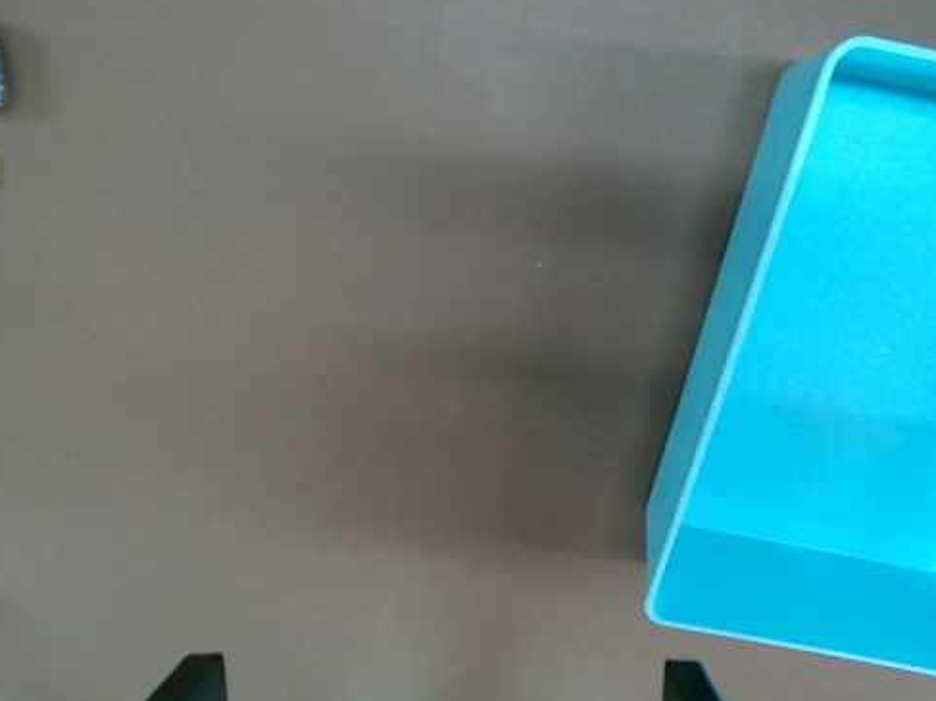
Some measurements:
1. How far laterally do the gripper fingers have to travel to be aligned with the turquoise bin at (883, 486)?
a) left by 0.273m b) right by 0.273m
b
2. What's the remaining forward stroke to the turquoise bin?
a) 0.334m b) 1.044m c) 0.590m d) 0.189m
a
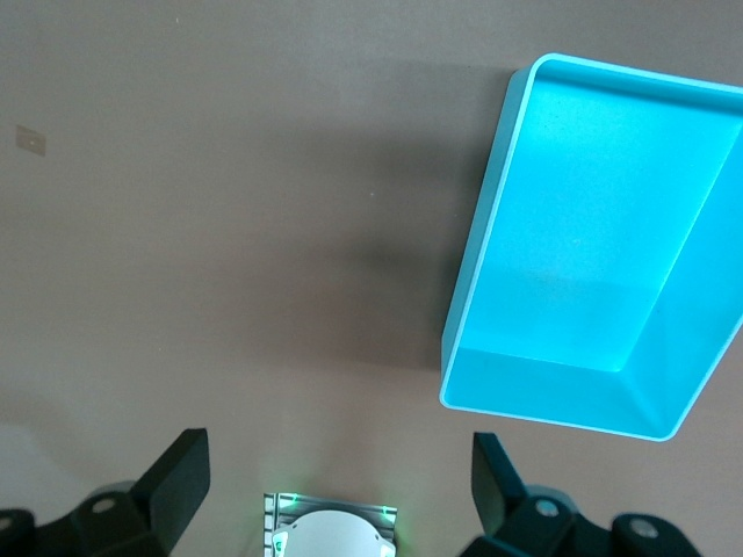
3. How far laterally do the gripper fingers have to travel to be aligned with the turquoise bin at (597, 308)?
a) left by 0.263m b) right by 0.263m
b
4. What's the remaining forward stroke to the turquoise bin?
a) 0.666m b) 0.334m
b
